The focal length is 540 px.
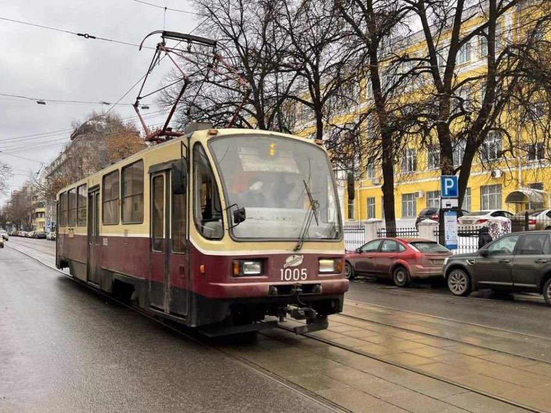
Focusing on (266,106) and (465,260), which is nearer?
(465,260)

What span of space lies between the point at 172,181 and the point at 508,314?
7281 millimetres

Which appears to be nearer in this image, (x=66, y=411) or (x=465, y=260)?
(x=66, y=411)

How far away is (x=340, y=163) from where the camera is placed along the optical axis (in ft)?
81.9

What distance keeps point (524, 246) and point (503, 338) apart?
4685 mm

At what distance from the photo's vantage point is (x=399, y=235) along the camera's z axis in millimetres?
24823

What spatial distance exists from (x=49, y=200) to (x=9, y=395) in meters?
77.2

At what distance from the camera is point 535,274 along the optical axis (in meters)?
11.7

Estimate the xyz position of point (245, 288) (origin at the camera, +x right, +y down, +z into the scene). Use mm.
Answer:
(-370, 1013, 6596)

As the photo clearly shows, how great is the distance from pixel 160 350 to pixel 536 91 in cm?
1307

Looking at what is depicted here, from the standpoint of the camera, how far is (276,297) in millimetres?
6867

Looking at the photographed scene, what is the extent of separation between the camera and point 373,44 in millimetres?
18888

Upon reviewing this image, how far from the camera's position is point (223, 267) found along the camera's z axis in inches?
260

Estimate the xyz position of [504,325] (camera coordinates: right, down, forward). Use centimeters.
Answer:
(393, 204, 939)

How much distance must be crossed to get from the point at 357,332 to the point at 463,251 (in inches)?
594

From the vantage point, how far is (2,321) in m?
9.29

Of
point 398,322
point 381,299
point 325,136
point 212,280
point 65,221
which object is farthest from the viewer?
point 325,136

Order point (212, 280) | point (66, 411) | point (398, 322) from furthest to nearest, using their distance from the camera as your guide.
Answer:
point (398, 322) > point (212, 280) > point (66, 411)

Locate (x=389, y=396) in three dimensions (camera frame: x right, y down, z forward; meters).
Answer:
(1.12, 1.86, 5.32)

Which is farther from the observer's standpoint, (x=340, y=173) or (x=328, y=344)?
(x=340, y=173)

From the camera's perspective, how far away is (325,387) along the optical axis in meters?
5.58

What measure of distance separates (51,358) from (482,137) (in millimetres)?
15282

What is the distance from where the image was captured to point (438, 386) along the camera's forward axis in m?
5.69
